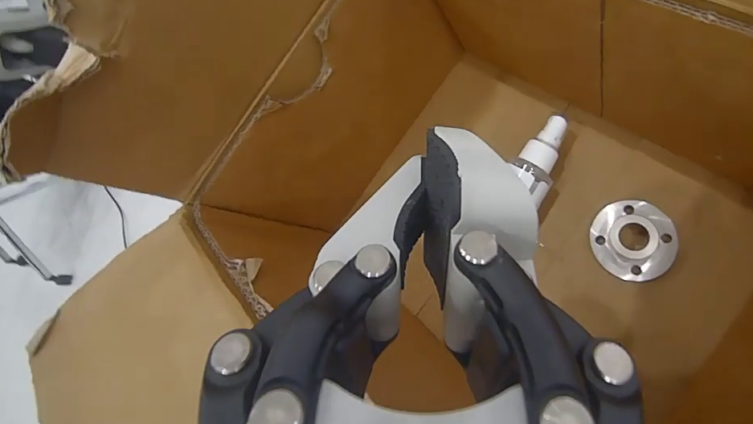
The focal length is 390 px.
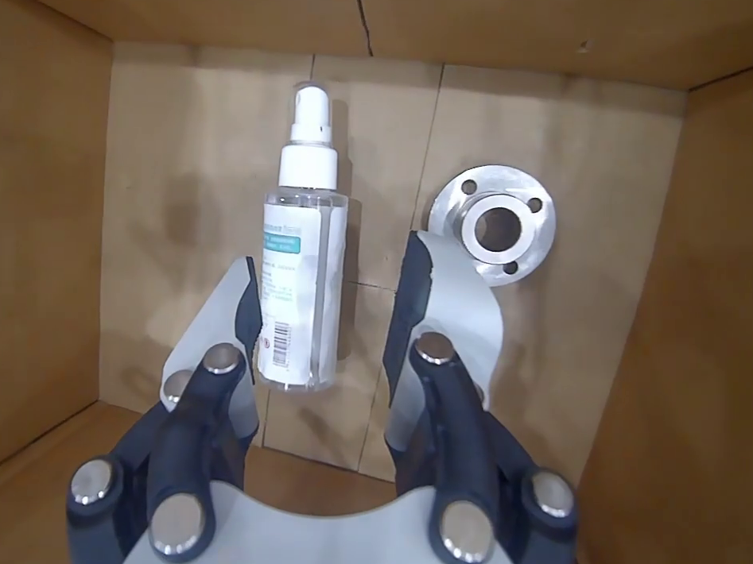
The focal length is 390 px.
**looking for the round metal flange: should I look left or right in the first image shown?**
right

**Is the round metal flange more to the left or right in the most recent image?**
right

